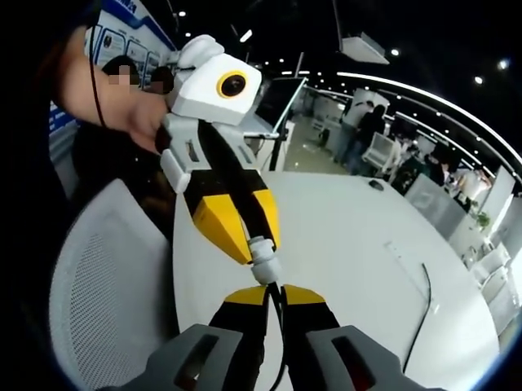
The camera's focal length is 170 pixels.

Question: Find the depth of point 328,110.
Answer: 13.0 ft or so.

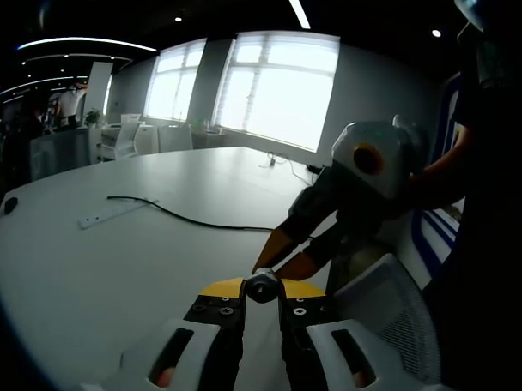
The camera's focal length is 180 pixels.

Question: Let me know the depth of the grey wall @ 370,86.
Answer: About 5.6 ft.

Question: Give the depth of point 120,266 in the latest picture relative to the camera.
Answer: It's 0.9 ft away.

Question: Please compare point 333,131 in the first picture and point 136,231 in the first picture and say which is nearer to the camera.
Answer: Going with point 136,231 in the first picture.

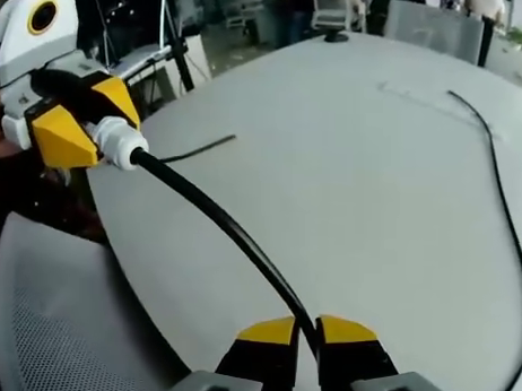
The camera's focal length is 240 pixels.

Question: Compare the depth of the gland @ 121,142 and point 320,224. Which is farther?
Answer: Point 320,224 is farther.

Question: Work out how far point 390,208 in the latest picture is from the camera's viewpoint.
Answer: I'd say 0.8 ft.

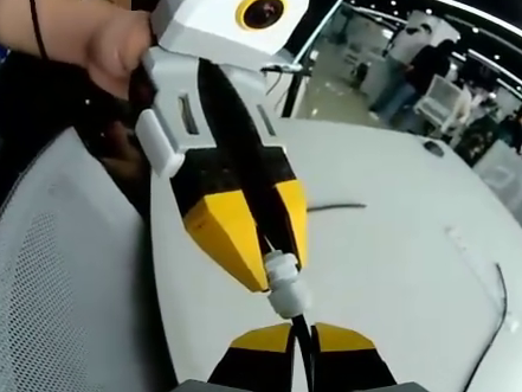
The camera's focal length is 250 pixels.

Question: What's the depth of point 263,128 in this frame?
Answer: Close to 0.4 ft.

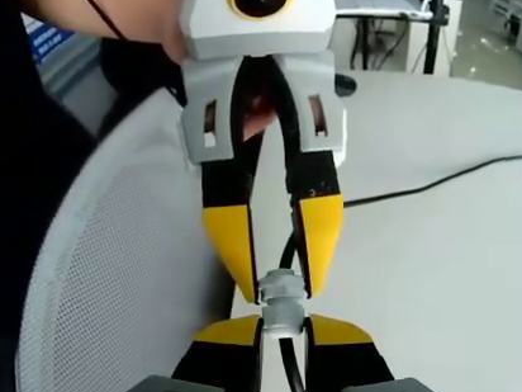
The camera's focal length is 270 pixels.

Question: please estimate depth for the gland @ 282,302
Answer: Looks like 0.4 ft.

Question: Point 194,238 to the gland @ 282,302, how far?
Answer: 0.7 ft or so.

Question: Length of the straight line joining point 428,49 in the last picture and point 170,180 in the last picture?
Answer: Approximately 2.4 ft.

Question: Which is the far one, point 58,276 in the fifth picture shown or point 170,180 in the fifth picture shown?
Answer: I think point 170,180 in the fifth picture shown.

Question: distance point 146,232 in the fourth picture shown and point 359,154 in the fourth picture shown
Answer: 1.7 ft

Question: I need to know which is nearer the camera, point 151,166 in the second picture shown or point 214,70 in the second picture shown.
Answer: I'd say point 151,166 in the second picture shown.

